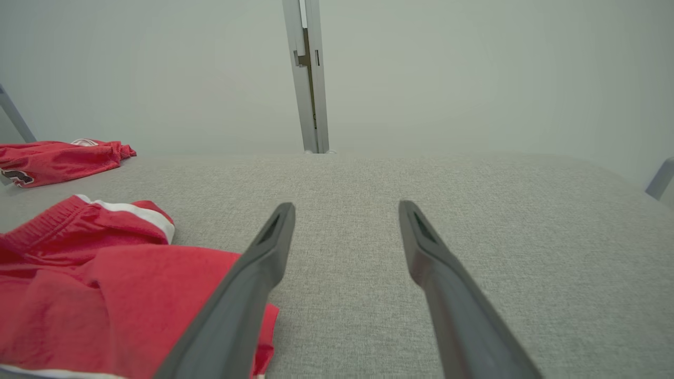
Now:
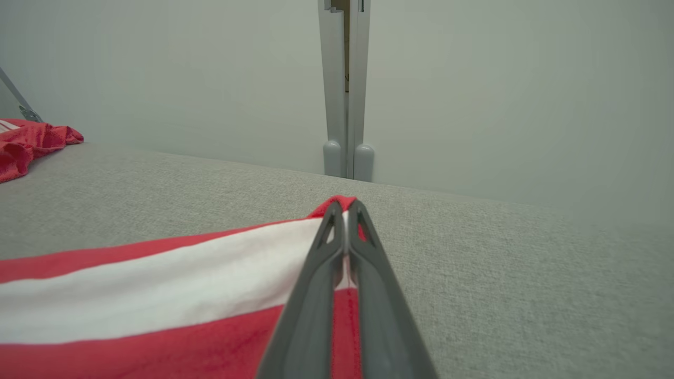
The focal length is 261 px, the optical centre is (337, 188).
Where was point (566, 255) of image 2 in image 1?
[441, 156]
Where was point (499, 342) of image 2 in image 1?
[403, 177]
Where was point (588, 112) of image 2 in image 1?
[471, 103]
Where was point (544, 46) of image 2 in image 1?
[434, 68]
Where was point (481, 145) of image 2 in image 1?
[414, 134]
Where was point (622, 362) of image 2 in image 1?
[457, 178]
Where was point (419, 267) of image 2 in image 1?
[369, 164]
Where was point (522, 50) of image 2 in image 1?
[423, 71]
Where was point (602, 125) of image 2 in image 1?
[482, 110]
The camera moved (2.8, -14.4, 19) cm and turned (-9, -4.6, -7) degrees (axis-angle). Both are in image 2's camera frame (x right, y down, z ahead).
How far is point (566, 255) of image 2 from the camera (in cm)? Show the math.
Same point in image 1: (441, 156)
Lens distortion: small
With the camera's turn undone = (441, 156) rotated by (9, 4.6, 7) degrees = (476, 127)
Parallax in y = 127 - 255 = -128 px
Pixels from centre = 127 - 188 = -61 px
Depth = (focal length × move down - pixels from centre × move ahead) / parallax = (261 × (-14.4) - (-61) × 19) / (-128) = (-3758.4 - (-1159)) / (-128) = -2599.4 / (-128) = 20.3 cm
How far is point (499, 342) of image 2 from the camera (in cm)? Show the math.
Same point in image 1: (403, 177)
Lens distortion: small
With the camera's turn undone = (403, 177) rotated by (9, 4.6, 7) degrees = (431, 144)
Parallax in y = 144 - 342 = -198 px
Pixels from centre = 144 - 188 = -44 px
Depth = (focal length × move down - pixels from centre × move ahead) / parallax = (261 × (-14.4) - (-44) × 19) / (-198) = (-3758.4 - (-836)) / (-198) = -2922.4 / (-198) = 14.8 cm
